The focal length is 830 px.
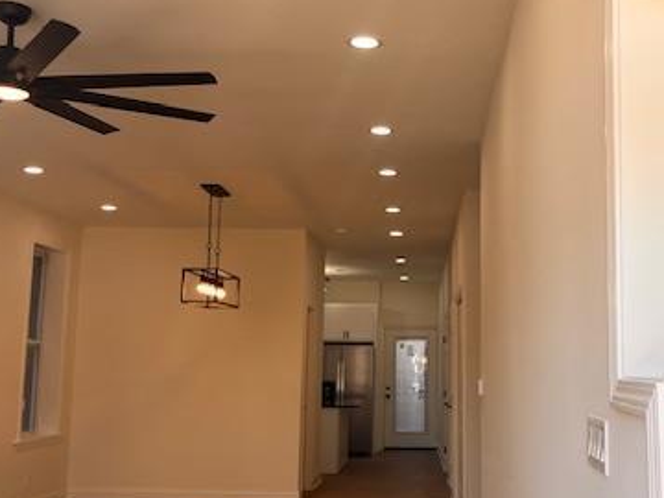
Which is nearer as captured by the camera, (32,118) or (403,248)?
(32,118)

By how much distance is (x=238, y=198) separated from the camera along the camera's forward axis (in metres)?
7.26

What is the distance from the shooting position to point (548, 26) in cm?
239

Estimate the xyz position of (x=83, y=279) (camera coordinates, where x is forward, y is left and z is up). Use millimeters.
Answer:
(8882, 2521, -315)

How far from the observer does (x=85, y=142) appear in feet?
18.7

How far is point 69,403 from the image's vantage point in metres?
8.65

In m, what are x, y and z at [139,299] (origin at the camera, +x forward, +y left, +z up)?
(8.80, 1.95, -0.52)

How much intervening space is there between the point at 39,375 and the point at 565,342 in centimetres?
721

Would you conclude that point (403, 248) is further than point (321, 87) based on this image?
Yes

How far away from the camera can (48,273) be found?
8557 mm

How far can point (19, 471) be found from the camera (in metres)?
7.66

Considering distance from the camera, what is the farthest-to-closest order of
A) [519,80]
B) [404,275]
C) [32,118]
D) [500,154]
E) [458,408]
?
[404,275], [458,408], [32,118], [500,154], [519,80]

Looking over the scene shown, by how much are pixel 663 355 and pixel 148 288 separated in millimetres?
7775

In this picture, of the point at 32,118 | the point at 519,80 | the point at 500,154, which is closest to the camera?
the point at 519,80

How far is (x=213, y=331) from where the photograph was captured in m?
8.69

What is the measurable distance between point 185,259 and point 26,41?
5.00m

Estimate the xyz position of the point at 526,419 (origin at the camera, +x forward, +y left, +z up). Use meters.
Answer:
(2.89, -0.69, -0.61)

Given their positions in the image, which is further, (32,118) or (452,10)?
(32,118)

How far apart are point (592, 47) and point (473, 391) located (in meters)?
5.31

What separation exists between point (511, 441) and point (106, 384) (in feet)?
20.1

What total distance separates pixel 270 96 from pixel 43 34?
1628mm

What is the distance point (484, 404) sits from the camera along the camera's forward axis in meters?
5.01

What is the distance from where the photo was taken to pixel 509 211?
3465mm
